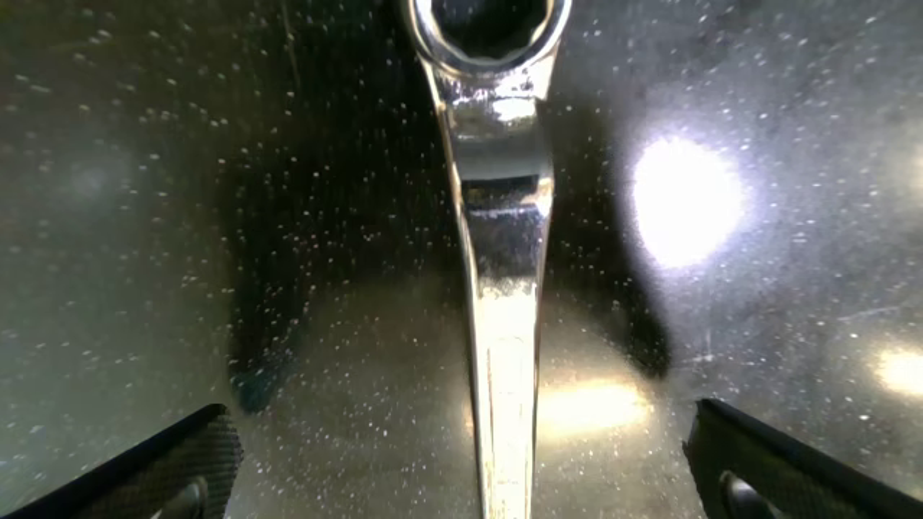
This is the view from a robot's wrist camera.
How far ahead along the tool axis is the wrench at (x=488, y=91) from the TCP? Approximately 0.007 metres.
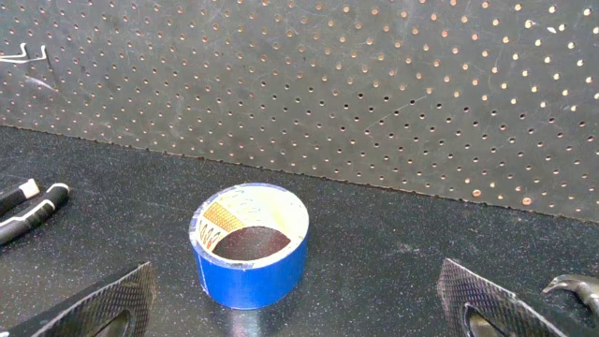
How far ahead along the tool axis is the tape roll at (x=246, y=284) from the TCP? Approximately 0.073 metres.
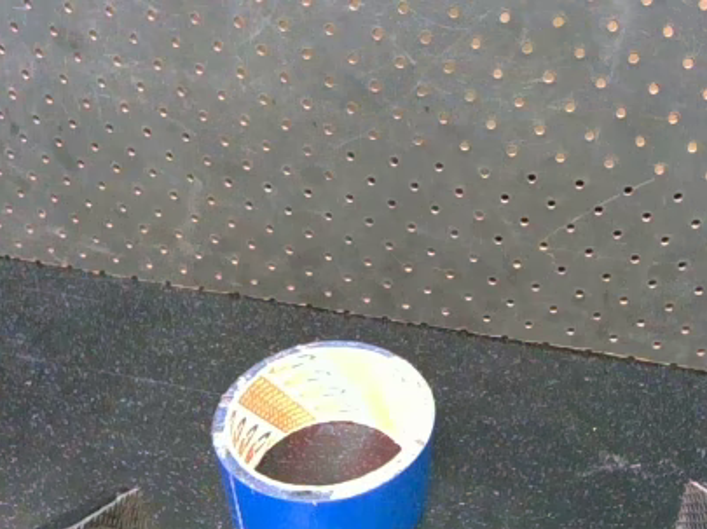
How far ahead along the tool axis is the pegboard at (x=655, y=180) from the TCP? Approximately 0.222 metres.
